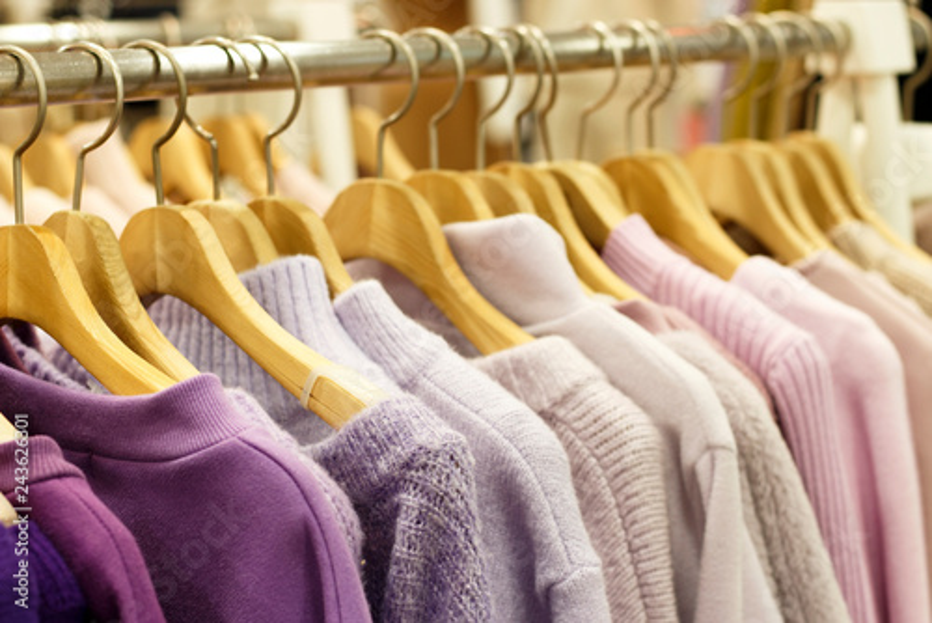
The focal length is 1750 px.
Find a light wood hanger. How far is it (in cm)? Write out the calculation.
Pixel: (224, 295)
Opposite edges: (135, 45), (340, 426)
Size in pixels = sqrt((340 - 135)^2 + (426 - 45)^2) = 433 px
Physical size ≈ 25.1 cm
Distance = focal length * physical size / size in pixels = 1750 * 25.1 / 433 = 101.4 cm
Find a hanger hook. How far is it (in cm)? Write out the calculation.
Pixel: (114, 116)
Opposite edges: (79, 209), (103, 47)
Size in pixels = sqrt((103 - 79)^2 + (209 - 47)^2) = 164 px
Physical size ≈ 9.5 cm
Distance = focal length * physical size / size in pixels = 1750 * 9.5 / 164 = 101.4 cm
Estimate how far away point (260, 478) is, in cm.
88.5
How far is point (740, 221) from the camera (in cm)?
135.8
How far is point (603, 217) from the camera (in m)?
1.242
